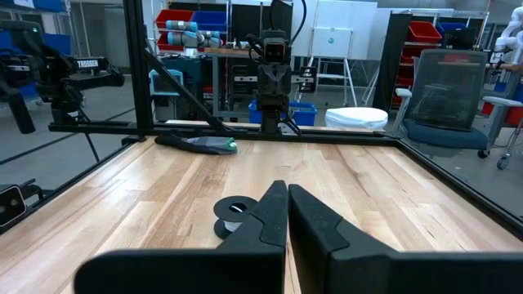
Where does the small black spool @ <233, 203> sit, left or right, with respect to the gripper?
Left.
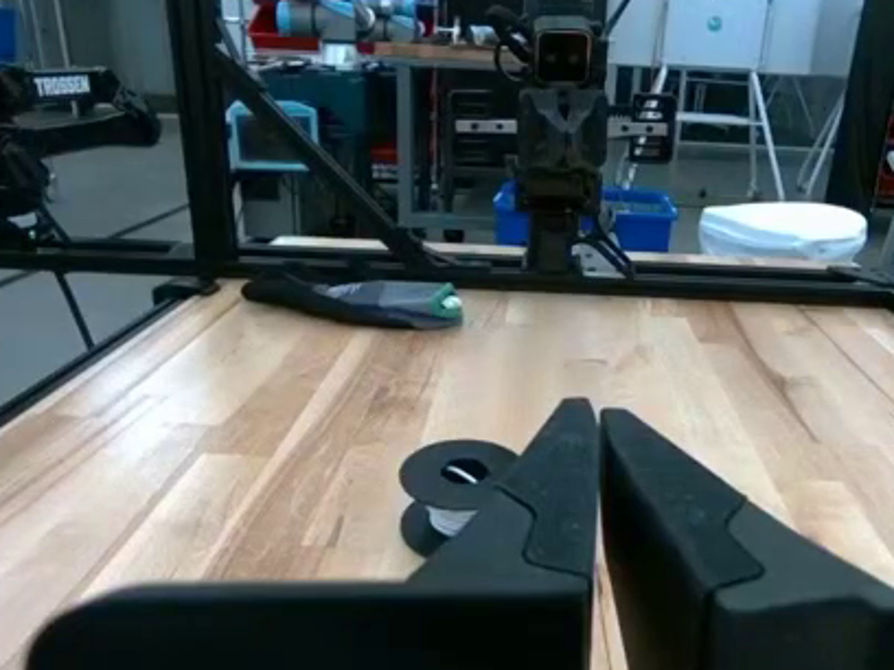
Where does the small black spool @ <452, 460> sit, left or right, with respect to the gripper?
Left.
